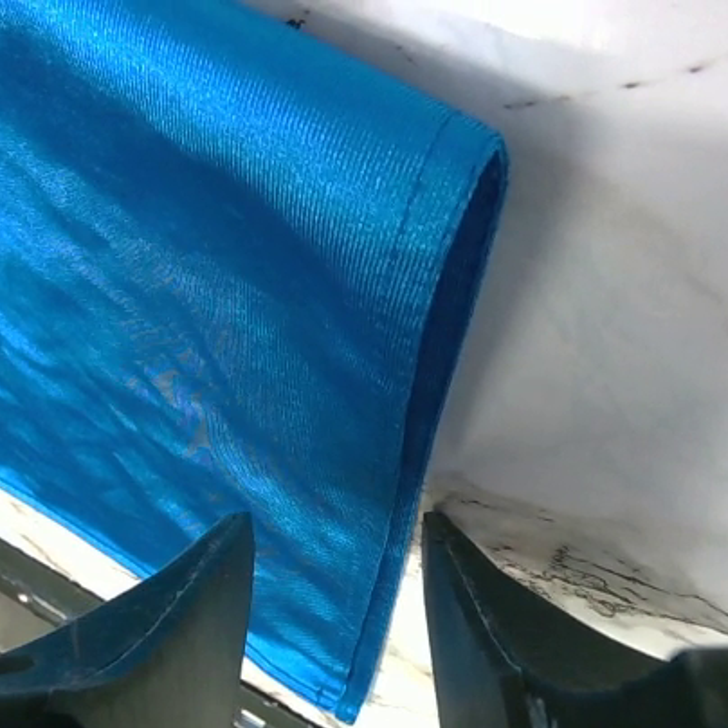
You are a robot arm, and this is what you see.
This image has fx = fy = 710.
**Question:** Is 120 mm more than the distance from the fingertips to the cloth at (146, 253)? Reply YES or NO.
**Answer:** YES

